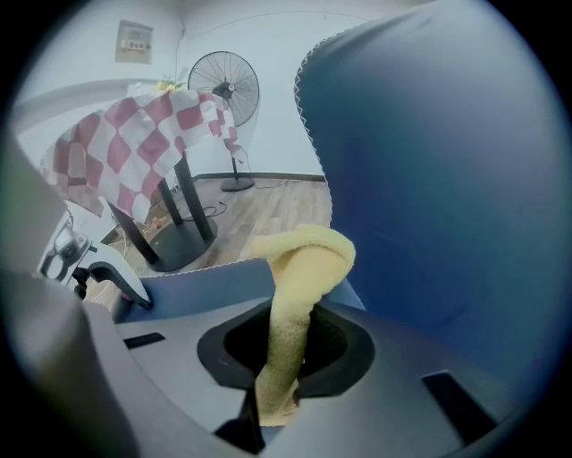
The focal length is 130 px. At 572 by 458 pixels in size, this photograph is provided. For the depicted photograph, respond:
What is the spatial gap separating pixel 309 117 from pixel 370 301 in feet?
0.710

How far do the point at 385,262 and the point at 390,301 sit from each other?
0.134ft

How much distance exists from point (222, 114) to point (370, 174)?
2.025ft

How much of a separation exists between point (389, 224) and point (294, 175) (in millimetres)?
1732

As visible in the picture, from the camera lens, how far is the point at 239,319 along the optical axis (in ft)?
0.212

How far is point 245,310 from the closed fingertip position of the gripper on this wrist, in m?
0.038

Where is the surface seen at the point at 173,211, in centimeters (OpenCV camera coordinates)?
(-92.5, -14.2, 89.8)

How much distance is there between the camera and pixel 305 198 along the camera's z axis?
1335 mm

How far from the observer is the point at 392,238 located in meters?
0.099

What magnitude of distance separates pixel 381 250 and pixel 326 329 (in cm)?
8.9

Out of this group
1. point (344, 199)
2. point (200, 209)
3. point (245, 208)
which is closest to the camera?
point (344, 199)

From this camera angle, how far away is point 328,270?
9.3 centimetres

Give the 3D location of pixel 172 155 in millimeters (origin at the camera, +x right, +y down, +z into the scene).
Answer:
(-310, -197, 268)

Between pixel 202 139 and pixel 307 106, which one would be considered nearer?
pixel 307 106

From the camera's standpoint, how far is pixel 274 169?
1.683 m

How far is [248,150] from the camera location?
1.542 meters

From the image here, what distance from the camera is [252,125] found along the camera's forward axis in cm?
132.9

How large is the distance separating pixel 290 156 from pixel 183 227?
4.552ft

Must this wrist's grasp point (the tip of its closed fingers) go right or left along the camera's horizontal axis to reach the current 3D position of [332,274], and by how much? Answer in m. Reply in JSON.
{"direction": "right", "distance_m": 0.040}

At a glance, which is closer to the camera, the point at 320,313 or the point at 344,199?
the point at 320,313

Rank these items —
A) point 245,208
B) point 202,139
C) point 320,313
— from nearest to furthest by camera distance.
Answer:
point 320,313, point 202,139, point 245,208

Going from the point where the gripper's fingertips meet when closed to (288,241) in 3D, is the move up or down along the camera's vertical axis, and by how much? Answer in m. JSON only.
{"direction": "up", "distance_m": 0.044}

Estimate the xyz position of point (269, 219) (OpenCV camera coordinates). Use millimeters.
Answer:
(-147, -74, 1051)

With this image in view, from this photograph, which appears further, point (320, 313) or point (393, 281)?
point (393, 281)

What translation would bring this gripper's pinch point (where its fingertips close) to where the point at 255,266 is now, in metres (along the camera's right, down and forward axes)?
(-0.042, 0.001, 0.085)

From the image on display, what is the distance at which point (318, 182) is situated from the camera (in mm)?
1661

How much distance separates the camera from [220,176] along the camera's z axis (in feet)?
5.971
